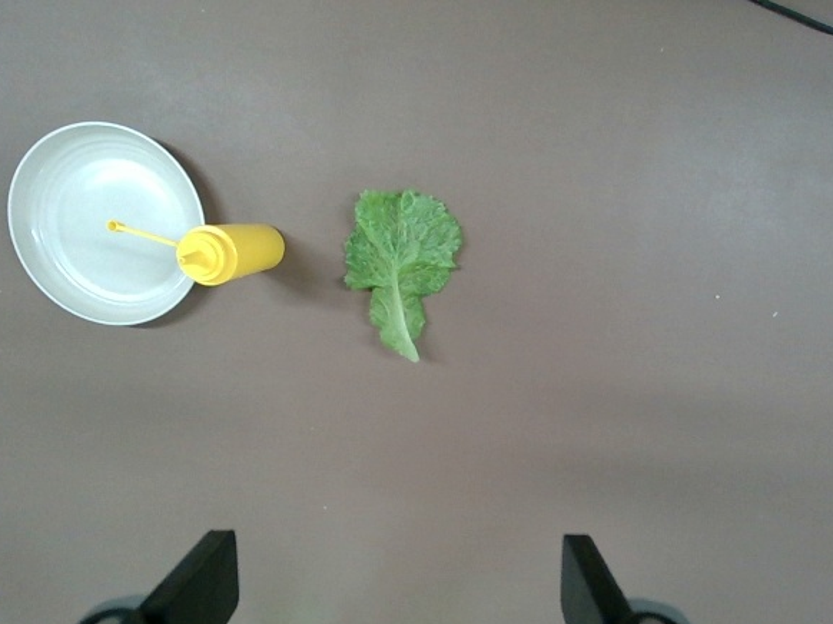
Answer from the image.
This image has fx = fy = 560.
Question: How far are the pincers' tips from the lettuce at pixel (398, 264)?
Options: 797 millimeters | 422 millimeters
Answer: 422 millimeters

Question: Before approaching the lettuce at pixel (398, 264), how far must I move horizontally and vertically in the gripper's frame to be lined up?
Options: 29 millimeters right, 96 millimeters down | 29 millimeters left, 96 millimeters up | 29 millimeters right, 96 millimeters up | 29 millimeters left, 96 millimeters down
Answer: 29 millimeters left, 96 millimeters up

